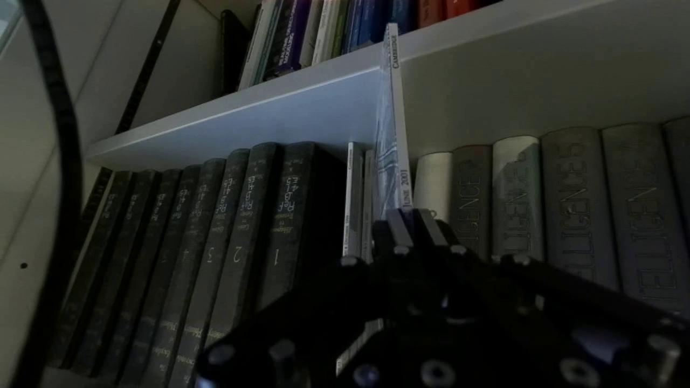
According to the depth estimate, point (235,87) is 65 centimeters from the camera.
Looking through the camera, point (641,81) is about 24 centimeters away.
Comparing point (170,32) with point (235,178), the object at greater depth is point (170,32).
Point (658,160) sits 27 centimeters from the camera.
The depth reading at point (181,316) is 40 centimeters.
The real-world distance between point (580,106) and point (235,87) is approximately 54 centimeters.
